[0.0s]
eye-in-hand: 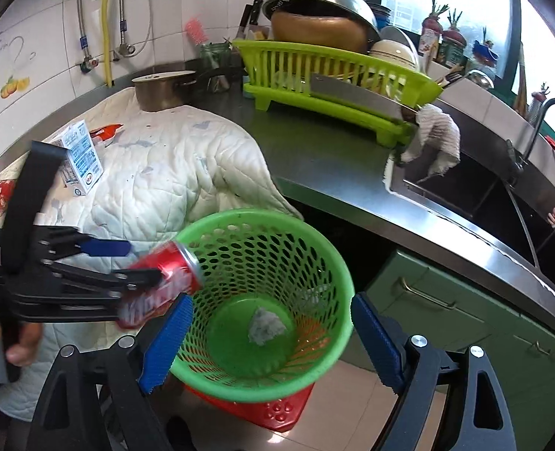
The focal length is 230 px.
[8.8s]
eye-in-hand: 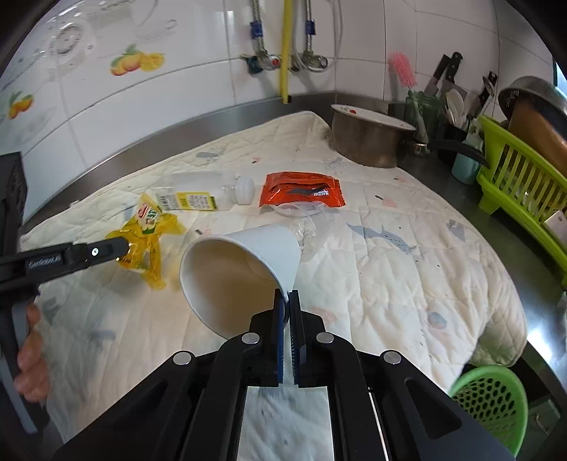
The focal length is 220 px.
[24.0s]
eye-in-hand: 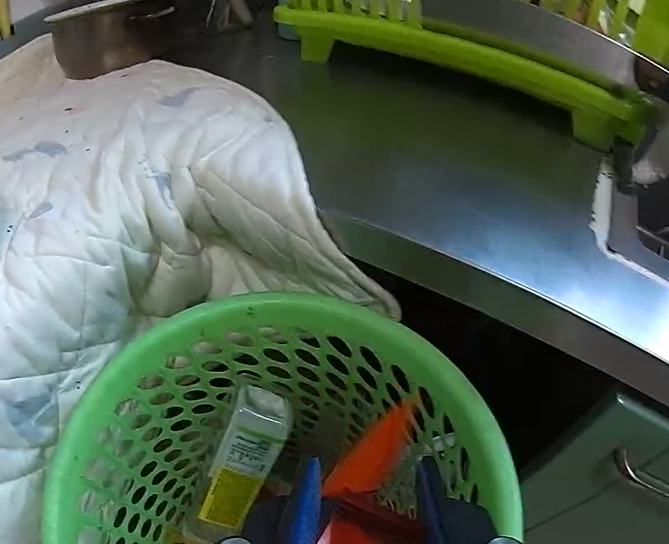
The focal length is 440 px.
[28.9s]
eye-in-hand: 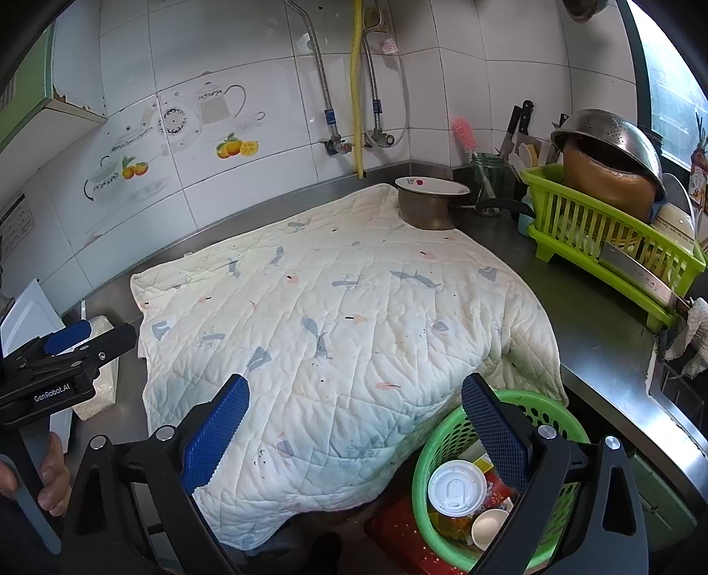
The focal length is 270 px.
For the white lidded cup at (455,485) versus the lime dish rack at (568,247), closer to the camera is the white lidded cup.
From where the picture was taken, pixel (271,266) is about 0.57 m away.
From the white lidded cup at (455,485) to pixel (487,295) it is 0.31 m.
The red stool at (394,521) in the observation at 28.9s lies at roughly 0.41 m from the camera.
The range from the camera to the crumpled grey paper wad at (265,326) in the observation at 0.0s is 0.46 m.
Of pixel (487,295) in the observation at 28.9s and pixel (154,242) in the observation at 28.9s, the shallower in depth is pixel (487,295) in the observation at 28.9s.
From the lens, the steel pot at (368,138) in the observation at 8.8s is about 0.35 m away.
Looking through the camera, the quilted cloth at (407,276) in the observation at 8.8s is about 0.21 m away.
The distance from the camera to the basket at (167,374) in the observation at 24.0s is 0.27 m.
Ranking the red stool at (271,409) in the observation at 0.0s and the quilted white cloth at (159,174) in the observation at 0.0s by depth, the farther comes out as the red stool.
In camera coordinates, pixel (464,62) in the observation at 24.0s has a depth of 0.35 m.
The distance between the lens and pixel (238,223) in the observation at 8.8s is 0.29 m.
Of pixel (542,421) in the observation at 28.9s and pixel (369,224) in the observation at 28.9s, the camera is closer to pixel (542,421) in the observation at 28.9s.
